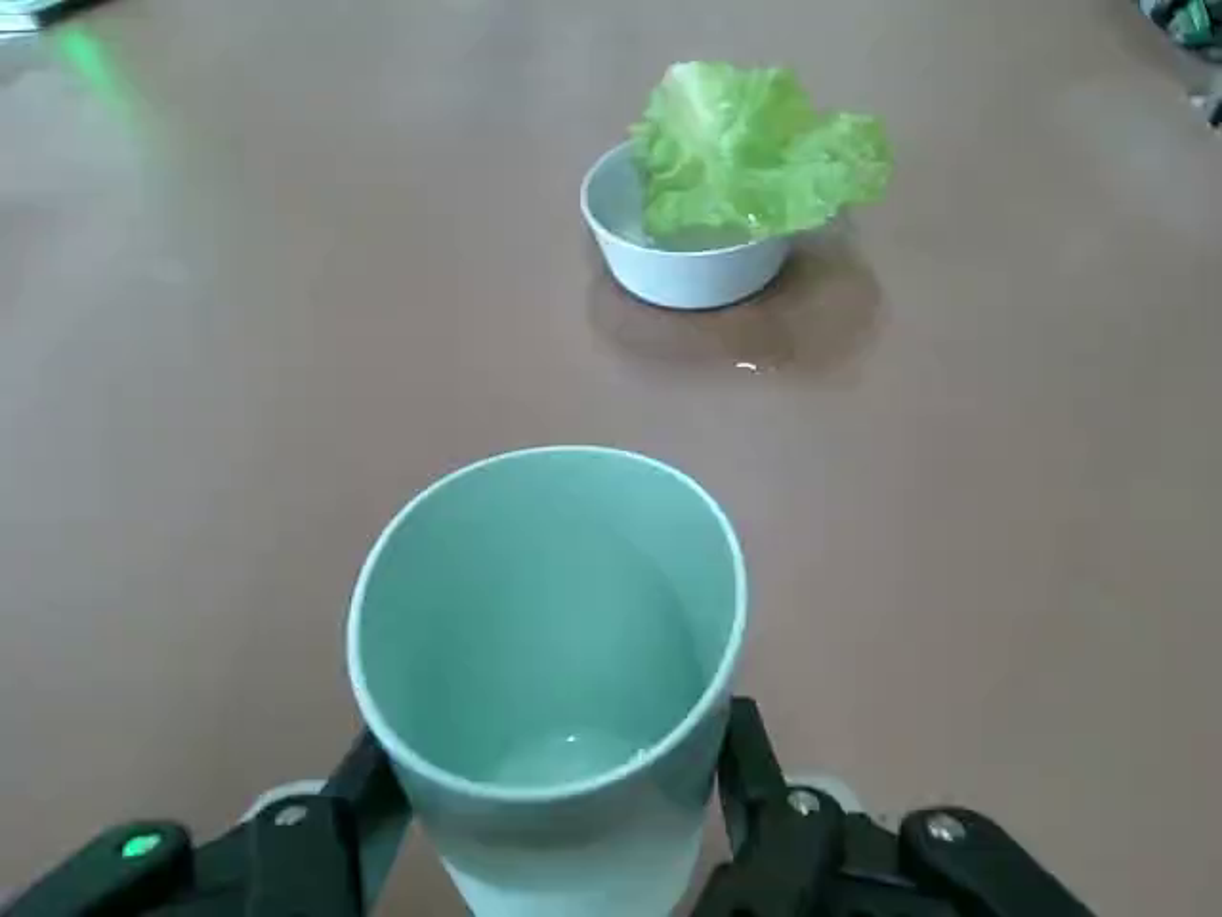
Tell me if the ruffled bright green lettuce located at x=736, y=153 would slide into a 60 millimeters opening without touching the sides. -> No.
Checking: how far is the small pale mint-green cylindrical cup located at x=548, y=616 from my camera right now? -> 16.6 centimeters.
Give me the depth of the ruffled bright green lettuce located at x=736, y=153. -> 38.1 centimeters.
